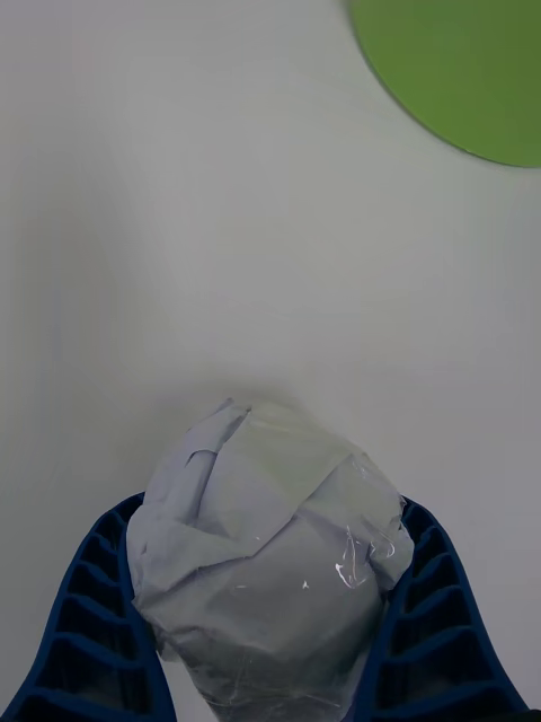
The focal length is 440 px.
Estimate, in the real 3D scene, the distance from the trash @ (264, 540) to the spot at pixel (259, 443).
2.1 cm.
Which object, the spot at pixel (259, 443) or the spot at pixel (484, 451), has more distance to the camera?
The spot at pixel (484, 451).
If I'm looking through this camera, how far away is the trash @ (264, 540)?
8.4 cm.
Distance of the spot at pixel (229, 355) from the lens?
15.5 cm.
